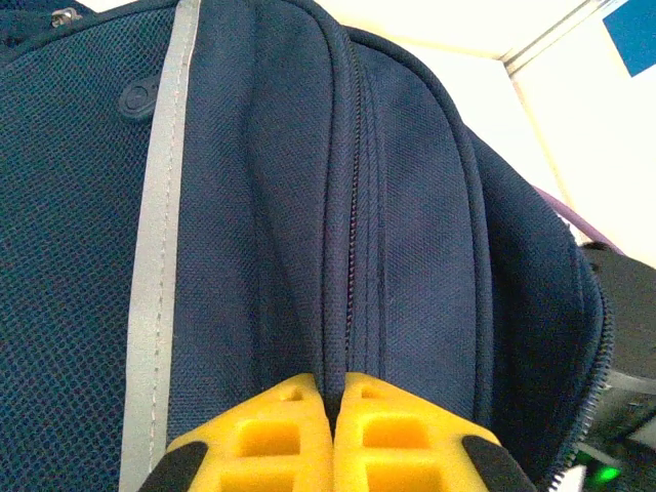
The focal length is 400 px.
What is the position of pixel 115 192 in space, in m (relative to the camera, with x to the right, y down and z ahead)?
(-0.062, -0.015, 0.116)

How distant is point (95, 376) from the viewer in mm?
103

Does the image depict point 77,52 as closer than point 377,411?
No

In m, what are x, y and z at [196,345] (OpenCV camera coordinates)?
(-0.032, 0.025, 0.098)

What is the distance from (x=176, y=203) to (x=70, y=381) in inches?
2.10

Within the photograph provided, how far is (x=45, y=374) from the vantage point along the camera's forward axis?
0.102 m

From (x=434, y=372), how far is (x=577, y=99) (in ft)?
2.196

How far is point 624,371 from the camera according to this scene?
12.6cm

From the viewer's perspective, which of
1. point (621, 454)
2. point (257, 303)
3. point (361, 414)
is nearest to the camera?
point (361, 414)

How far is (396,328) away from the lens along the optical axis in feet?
0.350

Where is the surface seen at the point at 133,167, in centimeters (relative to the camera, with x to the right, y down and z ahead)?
(-5.7, -2.3, 11.7)

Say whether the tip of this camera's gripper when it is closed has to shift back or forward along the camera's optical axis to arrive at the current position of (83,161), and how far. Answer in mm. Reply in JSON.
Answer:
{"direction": "forward", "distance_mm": 26}

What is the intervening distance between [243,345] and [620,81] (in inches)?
27.28

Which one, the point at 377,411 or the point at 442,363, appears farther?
the point at 442,363

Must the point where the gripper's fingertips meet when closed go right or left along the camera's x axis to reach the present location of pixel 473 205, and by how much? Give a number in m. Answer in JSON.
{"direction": "right", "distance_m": 0.043}

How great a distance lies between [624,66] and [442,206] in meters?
0.635

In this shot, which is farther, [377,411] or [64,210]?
[64,210]

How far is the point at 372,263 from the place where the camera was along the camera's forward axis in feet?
0.331

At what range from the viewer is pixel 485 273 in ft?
0.402

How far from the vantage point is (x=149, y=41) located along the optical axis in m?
0.127

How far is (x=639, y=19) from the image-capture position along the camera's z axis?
0.544 meters

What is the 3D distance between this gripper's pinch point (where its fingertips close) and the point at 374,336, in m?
0.017

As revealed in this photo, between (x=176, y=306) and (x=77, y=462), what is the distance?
0.046m

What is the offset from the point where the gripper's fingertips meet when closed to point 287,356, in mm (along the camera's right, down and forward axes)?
(-12, -8, 6)

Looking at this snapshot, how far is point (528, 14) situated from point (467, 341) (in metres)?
0.621

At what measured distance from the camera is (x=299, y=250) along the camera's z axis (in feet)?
0.296

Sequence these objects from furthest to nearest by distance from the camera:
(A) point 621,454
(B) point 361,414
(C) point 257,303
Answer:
(A) point 621,454
(C) point 257,303
(B) point 361,414
